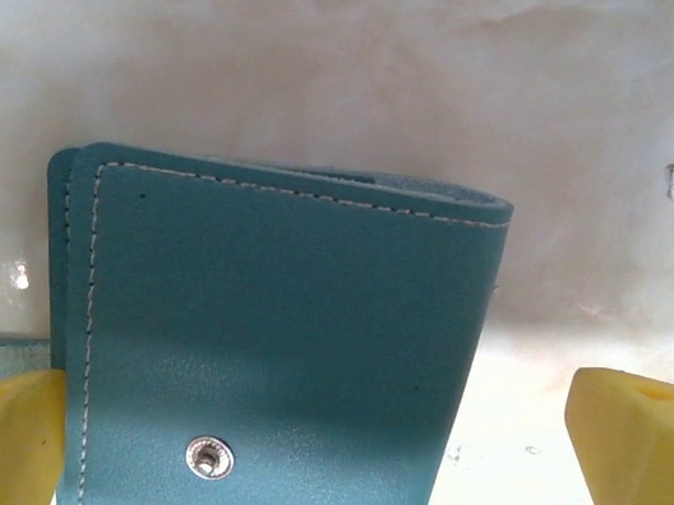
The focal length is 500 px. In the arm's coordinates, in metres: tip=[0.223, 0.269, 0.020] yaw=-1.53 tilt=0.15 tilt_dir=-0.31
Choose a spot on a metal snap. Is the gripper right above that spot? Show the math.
Metal snap: at (208, 455)
Going straight down, the gripper lands at: (322, 393)
Error right in the picture ~ -0.020 m
Error up in the picture ~ -0.006 m
Picture right, in the arm's axes = (cos(yaw), sin(yaw)) = (cos(-1.53), sin(-1.53)) = (0.041, -0.999)
Picture up, in the arm's axes = (-sin(yaw), cos(yaw)) = (0.999, 0.041)
Move = error right * picture right + error up * picture up = -0.020 * (0.041, -0.999) + (-0.006) * (0.999, 0.041) = (-0.007, 0.020) m
Target = tip + move = (0.223, 0.269) + (-0.007, 0.020) = (0.216, 0.289) m
Length of the move = sqrt((-0.007)**2 + 0.020**2) = 0.021 m
Lined up (within 0.02 m)? 0.021 >= 0.02, so no
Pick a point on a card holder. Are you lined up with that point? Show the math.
Card holder: at (281, 314)
Going straight down, the gripper lands at: (322, 393)
Error right in the picture ~ -0.007 m
Error up in the picture ~ 0.021 m
Picture right, in the arm's axes = (cos(yaw), sin(yaw)) = (cos(-1.53), sin(-1.53)) = (0.041, -0.999)
Picture up, in the arm's axes = (-sin(yaw), cos(yaw)) = (0.999, 0.041)
Move = error right * picture right + error up * picture up = -0.007 * (0.041, -0.999) + 0.021 * (0.999, 0.041) = (0.021, 0.008) m
Target = tip + move = (0.223, 0.269) + (0.021, 0.008) = (0.244, 0.277) m
Length of the move = sqrt(0.021**2 + 0.008**2) = 0.022 m
Lined up (within 0.02 m)? 0.022 >= 0.02, so no
